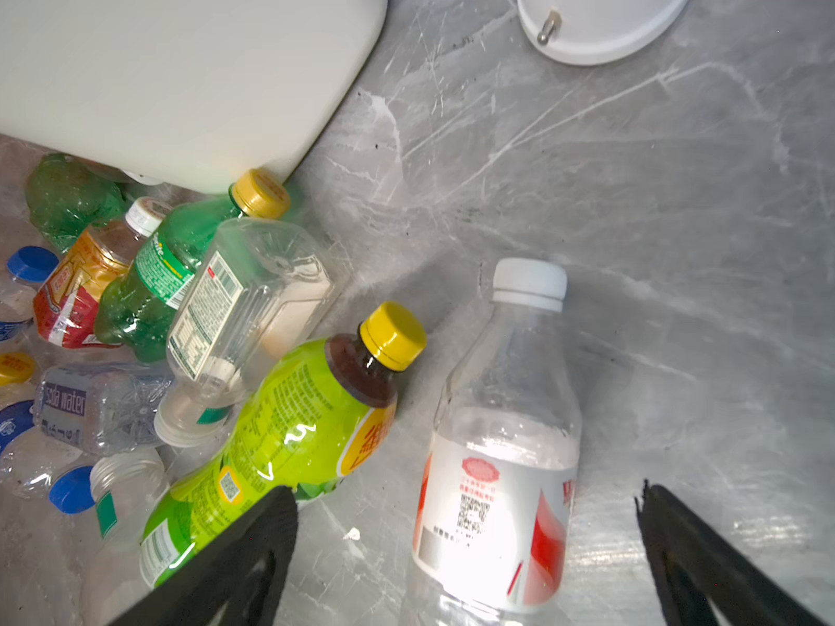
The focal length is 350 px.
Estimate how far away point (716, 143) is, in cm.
16.2
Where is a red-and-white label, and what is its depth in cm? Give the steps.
Pixel: (499, 467)
Edges: (418, 510), (564, 544)
Apparent size = sqrt((564 - 418)^2 + (544 - 510)^2) = 150 px
Physical size ≈ 5.7 cm
Depth = focal length * physical size / apparent size = 350 * 5.7 / 150 = 13.3 cm
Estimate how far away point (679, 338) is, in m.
0.162
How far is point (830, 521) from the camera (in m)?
0.138
